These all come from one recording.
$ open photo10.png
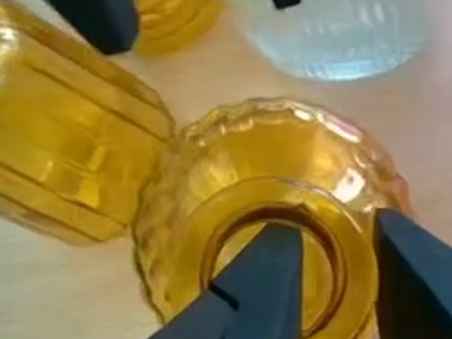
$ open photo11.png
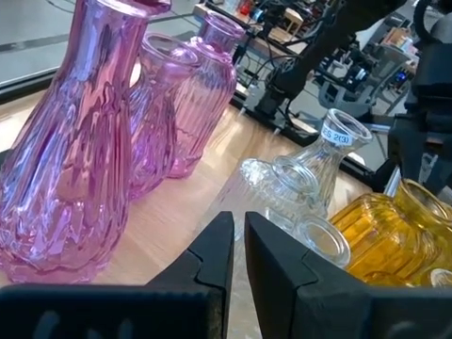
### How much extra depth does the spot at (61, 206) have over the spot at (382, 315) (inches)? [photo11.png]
3.7

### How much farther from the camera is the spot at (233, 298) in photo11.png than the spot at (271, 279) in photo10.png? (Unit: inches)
3.1

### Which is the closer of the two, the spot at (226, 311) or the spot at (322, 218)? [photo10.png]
spot at (226, 311)

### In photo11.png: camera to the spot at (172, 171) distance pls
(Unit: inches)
10.2

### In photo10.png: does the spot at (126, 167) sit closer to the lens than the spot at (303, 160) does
no

